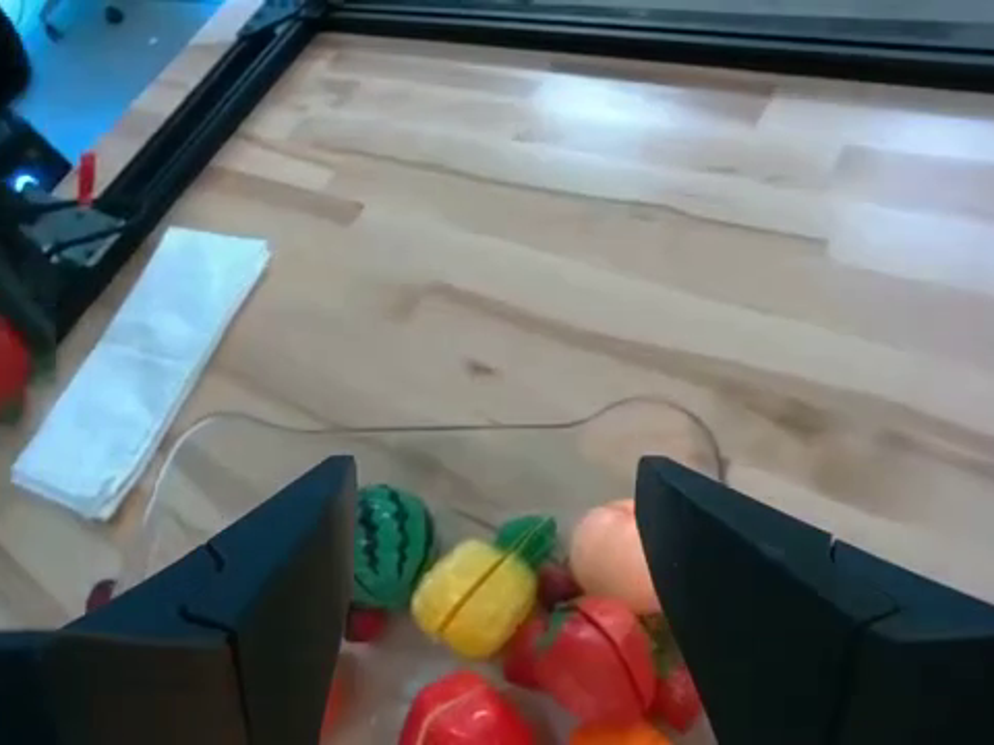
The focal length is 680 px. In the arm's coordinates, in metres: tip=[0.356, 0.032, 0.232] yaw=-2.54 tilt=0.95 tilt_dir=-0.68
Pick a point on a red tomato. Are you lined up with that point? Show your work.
Red tomato: pixel (593, 661)
Where the gripper would land if it went straight down: (666, 659)
Offset right in the image ~ -0.026 m
Offset up in the image ~ -0.003 m
Image right, in the arm's axes = (cos(yaw), sin(yaw)) = (cos(-2.54), sin(-2.54)) = (-0.824, -0.566)
Image up, in the arm's axes = (-sin(yaw), cos(yaw)) = (0.566, -0.824)
Move = offset right * image right + offset up * image up = -0.026 * (-0.824, -0.566) + (-0.003) * (0.566, -0.824) = (0.020, 0.017) m
Goal = tip + move = (0.356, 0.032) + (0.020, 0.017) = (0.376, 0.049) m
Length of the move = sqrt(0.020**2 + 0.017**2) = 0.026 m
Lined up (within 0.02 m)? 0.026 >= 0.02, so no
